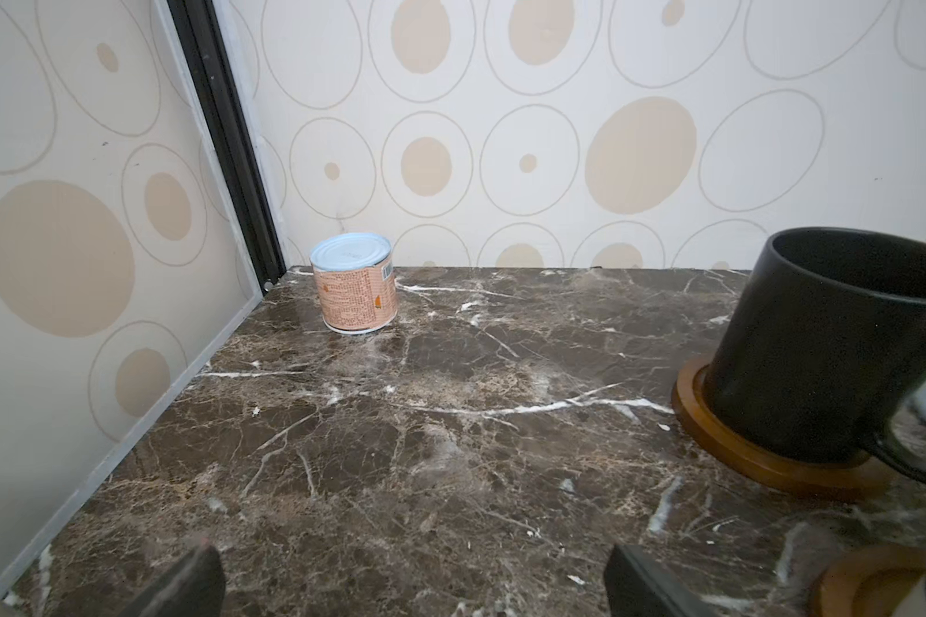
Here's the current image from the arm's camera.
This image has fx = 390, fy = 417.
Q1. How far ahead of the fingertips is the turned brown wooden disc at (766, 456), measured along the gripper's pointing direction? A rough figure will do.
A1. About 4in

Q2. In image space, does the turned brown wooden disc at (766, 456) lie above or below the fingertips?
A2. Above

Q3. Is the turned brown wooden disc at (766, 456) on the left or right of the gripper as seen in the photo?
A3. Right

